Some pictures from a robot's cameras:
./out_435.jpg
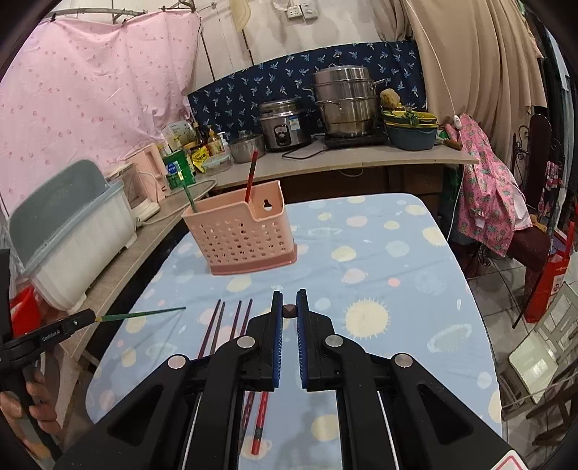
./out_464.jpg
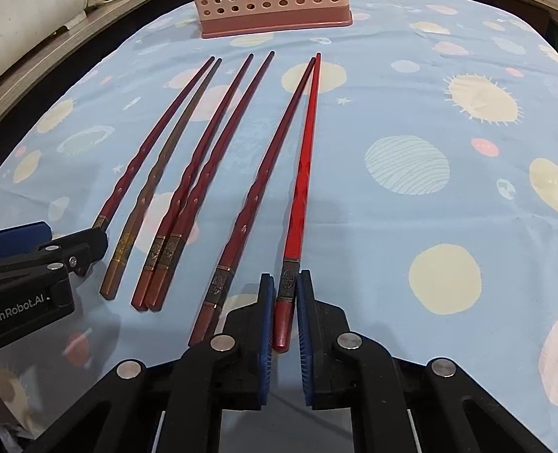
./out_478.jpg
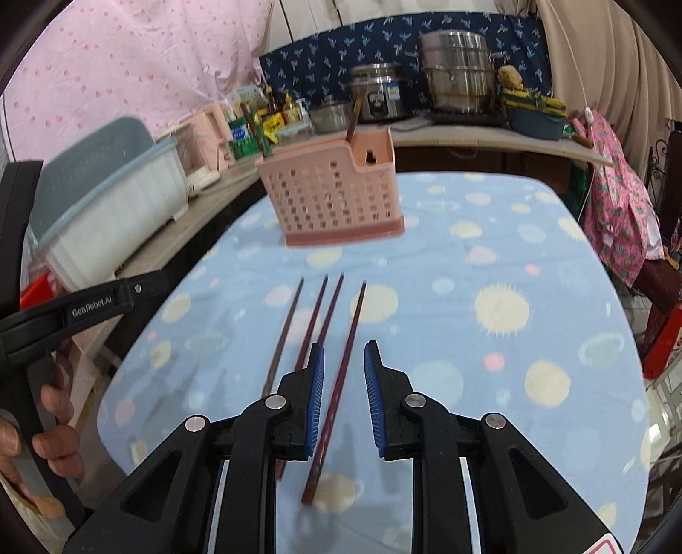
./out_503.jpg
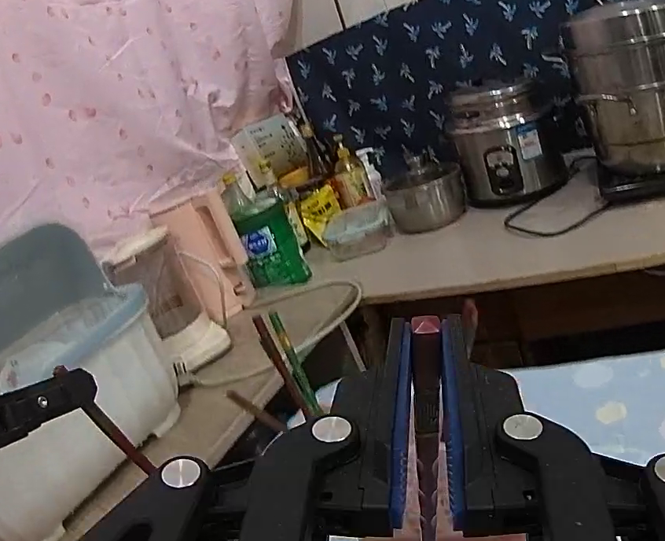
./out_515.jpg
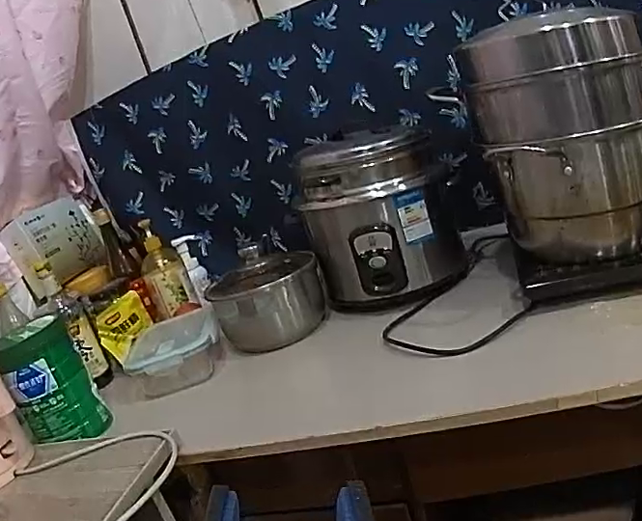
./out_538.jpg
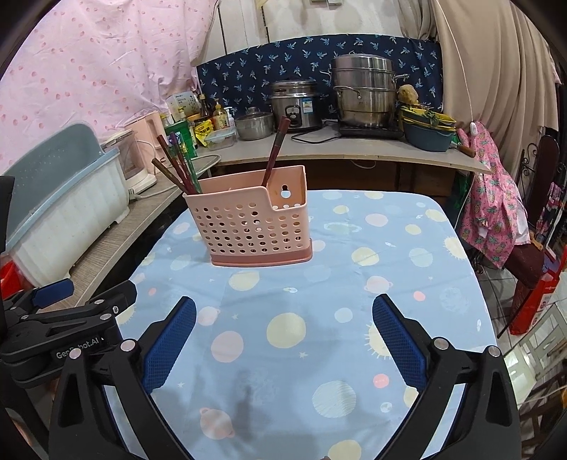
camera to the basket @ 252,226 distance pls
around 324 millimetres
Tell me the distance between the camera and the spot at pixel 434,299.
around 258 millimetres
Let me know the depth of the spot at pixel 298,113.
around 865 millimetres
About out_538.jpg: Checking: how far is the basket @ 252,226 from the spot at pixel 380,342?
around 241 millimetres
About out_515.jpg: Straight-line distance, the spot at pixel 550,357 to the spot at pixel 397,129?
around 439 millimetres
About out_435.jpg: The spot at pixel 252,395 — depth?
around 232 millimetres
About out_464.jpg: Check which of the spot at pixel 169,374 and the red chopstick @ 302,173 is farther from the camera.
the red chopstick @ 302,173
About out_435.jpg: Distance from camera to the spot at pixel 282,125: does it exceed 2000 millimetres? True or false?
false
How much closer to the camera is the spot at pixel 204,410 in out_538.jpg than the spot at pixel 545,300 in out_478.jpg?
32 millimetres
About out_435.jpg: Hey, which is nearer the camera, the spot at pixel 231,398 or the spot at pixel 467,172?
the spot at pixel 231,398
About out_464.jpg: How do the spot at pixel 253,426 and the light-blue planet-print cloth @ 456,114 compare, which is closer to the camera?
the spot at pixel 253,426
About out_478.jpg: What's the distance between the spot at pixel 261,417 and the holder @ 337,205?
around 313 millimetres
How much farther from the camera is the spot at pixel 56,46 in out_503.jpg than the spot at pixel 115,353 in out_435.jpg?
449 millimetres
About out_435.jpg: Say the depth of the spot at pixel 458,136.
around 781 millimetres
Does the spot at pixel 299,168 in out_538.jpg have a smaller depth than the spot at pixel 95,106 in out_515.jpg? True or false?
true
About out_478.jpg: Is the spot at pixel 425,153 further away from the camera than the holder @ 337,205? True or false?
true
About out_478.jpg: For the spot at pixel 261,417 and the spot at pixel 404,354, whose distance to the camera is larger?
the spot at pixel 404,354
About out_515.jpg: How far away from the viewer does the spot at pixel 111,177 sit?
around 1275 millimetres
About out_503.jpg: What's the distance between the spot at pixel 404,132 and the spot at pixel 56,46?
around 962 millimetres
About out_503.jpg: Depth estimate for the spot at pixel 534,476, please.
around 65 millimetres
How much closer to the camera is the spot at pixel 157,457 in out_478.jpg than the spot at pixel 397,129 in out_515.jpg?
871 millimetres
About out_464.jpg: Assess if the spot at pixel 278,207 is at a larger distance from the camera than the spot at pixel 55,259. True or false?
true
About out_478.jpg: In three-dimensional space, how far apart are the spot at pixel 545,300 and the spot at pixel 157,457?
around 321 millimetres
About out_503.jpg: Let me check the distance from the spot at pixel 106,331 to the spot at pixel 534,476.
around 566 millimetres
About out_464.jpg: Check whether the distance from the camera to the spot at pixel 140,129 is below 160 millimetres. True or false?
false
